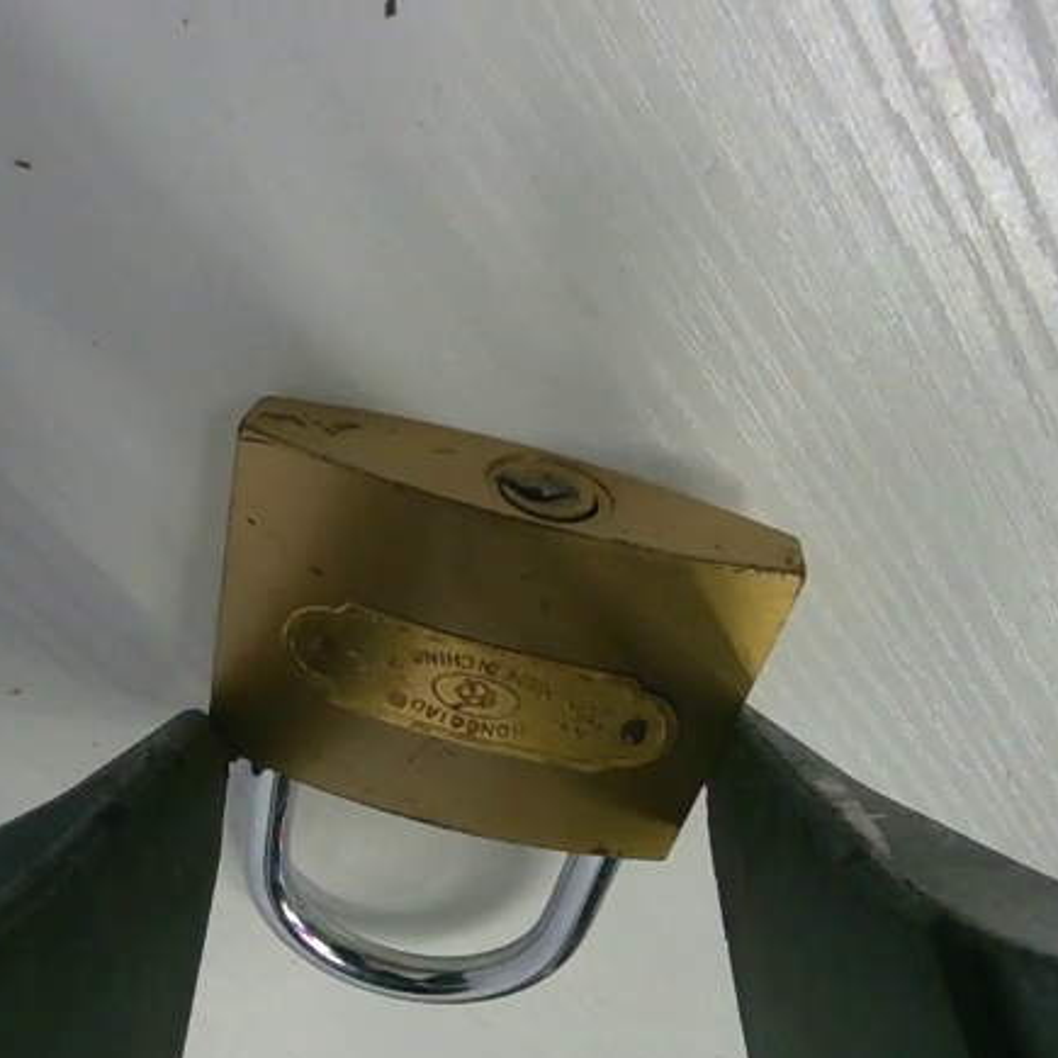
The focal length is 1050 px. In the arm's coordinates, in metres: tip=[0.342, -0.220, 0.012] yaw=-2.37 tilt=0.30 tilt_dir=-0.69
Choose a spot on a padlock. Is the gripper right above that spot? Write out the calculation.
Padlock: pixel (502, 614)
Where the gripper would land: (465, 718)
Gap right in the picture ≈ 0.005 m
Gap up in the picture ≈ 0.028 m
Picture right, in the arm's axes = (cos(yaw), sin(yaw)) = (cos(-2.37), sin(-2.37)) = (-0.717, -0.697)
Picture up, in the arm's axes = (-sin(yaw), cos(yaw)) = (0.697, -0.717)
Move = gap right · picture right + gap up · picture up = 0.005 · (-0.717, -0.697) + 0.028 · (0.697, -0.717) = (0.016, -0.024) m
Goal = tip + move = (0.342, -0.220) + (0.016, -0.024) = (0.358, -0.244) m
Distance to move = √(0.016² + (-0.024)²) = 0.029 m
Lined up (within 0.02 m)? 0.029 ≥ 0.02, so no
